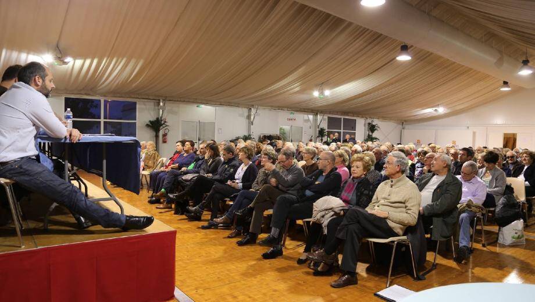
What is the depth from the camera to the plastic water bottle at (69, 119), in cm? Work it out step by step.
Edge pixels: (68, 108), (68, 129)
Actual size parallel to the image plane ≈ 23.7 cm
Apparent size = 129 - 108 = 21 px
Focal length ≈ 370 px
Depth = focal length * actual size / apparent size = 370 * 23.7 / 21 = 417.6 cm
